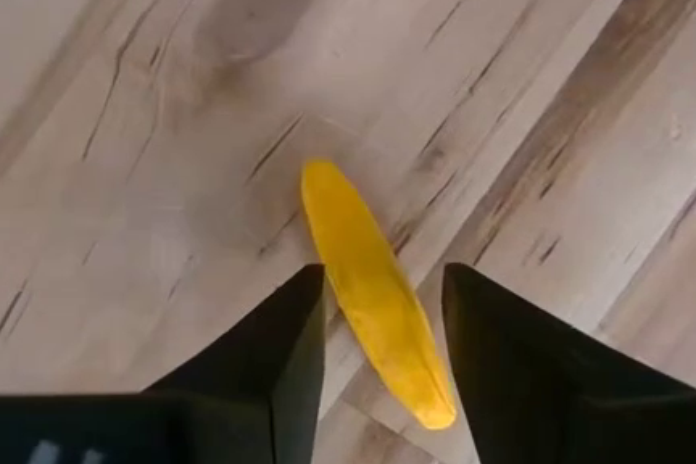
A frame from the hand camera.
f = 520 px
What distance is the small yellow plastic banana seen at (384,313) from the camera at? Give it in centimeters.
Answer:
Looks like 11.1 centimeters.
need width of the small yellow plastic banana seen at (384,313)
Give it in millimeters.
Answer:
Roughly 15 millimeters.
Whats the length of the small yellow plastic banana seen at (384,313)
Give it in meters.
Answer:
0.067 meters.
